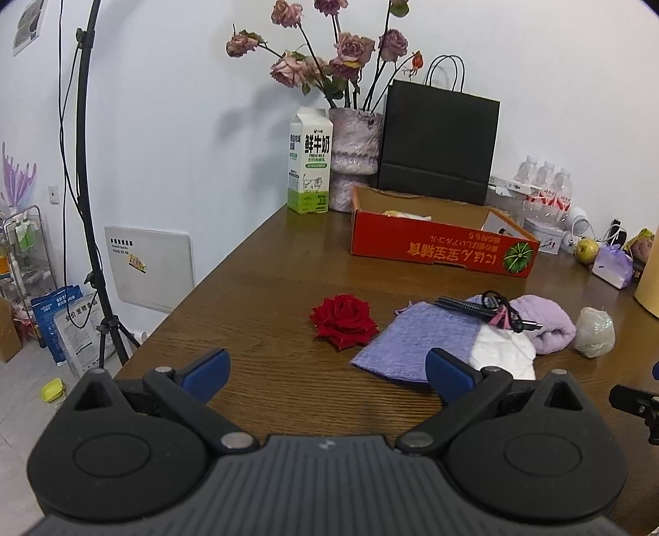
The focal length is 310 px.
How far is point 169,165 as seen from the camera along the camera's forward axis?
826 millimetres

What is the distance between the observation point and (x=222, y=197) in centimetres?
85.1

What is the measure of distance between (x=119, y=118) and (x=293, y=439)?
1150mm

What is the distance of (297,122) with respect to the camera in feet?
1.95

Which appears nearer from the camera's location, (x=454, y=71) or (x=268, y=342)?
(x=268, y=342)

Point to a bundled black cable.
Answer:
(490,311)

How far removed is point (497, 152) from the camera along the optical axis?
0.68 metres

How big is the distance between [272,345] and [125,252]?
1.02m

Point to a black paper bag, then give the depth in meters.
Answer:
(436,144), 0.609 meters

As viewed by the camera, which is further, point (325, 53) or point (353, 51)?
point (325, 53)

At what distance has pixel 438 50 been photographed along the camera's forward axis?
591mm

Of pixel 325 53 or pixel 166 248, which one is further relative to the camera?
pixel 166 248

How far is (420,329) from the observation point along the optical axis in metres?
0.28

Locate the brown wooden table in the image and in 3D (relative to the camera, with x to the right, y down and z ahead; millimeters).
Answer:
[263, 288], at (-78, 17, 366)

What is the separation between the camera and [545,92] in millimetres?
573

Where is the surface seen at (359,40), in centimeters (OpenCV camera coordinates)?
(5.8, -43.4, 44.6)

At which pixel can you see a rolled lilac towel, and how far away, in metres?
(547,323), 0.265 metres

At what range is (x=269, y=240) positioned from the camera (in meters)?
0.51

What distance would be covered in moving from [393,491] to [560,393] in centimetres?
7.0

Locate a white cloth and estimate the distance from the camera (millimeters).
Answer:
(500, 354), 220 millimeters

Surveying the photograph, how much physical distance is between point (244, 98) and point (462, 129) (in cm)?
56.6

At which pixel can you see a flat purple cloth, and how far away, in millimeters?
(420, 340), 268 millimeters

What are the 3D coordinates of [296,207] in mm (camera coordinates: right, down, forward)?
(-69, -148, 661)
